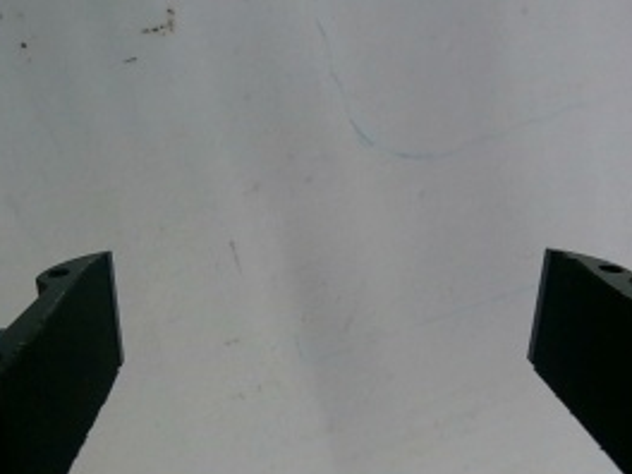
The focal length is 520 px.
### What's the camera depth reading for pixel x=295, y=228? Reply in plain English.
The estimated depth of pixel x=295, y=228 from the camera is 22.5 centimetres.

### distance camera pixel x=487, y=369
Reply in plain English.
From the lens, pixel x=487, y=369 is about 25.3 centimetres away.

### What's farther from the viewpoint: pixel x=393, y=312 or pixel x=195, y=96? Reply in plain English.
Of pixel x=393, y=312 and pixel x=195, y=96, the more distant from the viewpoint is pixel x=393, y=312.

